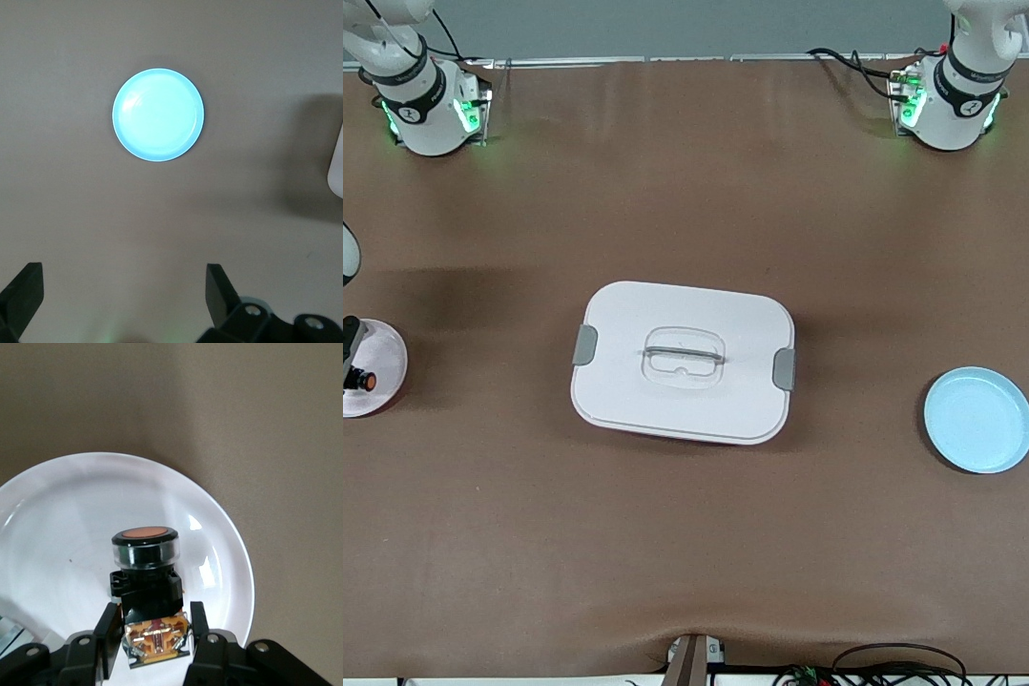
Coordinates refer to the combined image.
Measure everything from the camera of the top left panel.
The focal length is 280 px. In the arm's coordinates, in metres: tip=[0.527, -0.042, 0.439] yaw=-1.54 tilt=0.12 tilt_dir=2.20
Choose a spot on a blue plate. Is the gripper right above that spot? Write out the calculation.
Blue plate: pixel (159, 115)
Where the gripper would land: (156, 171)
Error right in the picture ≈ 0.007 m
Error up in the picture ≈ 0.119 m
Picture right, in the arm's axes = (cos(yaw), sin(yaw)) = (cos(-1.54), sin(-1.54)) = (0.031, -1.000)
Picture up, in the arm's axes = (-sin(yaw), cos(yaw)) = (1.000, 0.031)
Move = error right · picture right + error up · picture up = 0.007 · (0.031, -1.000) + 0.119 · (1.000, 0.031) = (0.119, -0.003) m
Goal = tip + move = (0.527, -0.042) + (0.119, -0.003) = (0.646, -0.045) m
Distance to move = √(0.119² + (-0.003)²) = 0.119 m
Lined up (within 0.02 m)? 0.119 ≥ 0.02, so no
